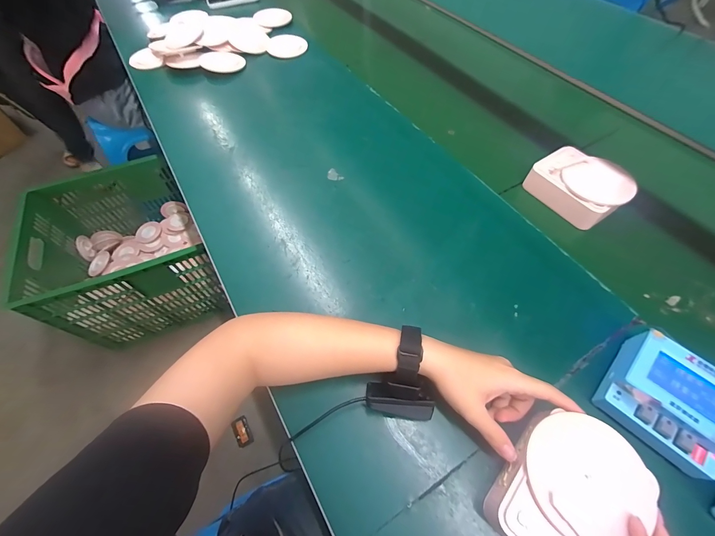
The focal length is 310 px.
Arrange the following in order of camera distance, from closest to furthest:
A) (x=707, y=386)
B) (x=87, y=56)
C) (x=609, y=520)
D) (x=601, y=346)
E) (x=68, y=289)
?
(x=609, y=520)
(x=707, y=386)
(x=601, y=346)
(x=68, y=289)
(x=87, y=56)

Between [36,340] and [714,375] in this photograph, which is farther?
[36,340]

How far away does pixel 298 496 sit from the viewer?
1.340 ft

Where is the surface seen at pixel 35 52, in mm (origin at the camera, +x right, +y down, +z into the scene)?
(-1035, -694, 989)

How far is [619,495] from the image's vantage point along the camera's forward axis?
26.3cm

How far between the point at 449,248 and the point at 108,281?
90.2 centimetres

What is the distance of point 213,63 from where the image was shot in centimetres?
71.9

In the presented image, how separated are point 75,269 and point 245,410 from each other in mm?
778

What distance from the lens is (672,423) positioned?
0.301 meters

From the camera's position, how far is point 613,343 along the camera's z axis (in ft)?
1.224

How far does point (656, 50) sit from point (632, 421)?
116.3 cm

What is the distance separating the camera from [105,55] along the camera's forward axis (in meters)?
0.944

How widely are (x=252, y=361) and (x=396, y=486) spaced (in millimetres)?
194

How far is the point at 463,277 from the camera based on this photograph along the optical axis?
43.1 cm

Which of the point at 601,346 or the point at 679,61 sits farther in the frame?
the point at 679,61

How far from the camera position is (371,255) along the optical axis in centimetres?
45.4

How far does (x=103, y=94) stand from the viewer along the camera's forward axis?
97.5cm

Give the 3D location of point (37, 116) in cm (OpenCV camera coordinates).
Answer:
(-150.2, -71.5, 144.5)

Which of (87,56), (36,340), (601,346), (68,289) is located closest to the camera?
(601,346)

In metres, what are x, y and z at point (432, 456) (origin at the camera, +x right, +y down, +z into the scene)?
(0.079, 0.198, 0.324)

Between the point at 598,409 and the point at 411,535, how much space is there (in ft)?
0.785

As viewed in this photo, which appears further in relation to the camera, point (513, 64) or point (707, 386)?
point (513, 64)

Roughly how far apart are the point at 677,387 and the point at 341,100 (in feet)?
2.257
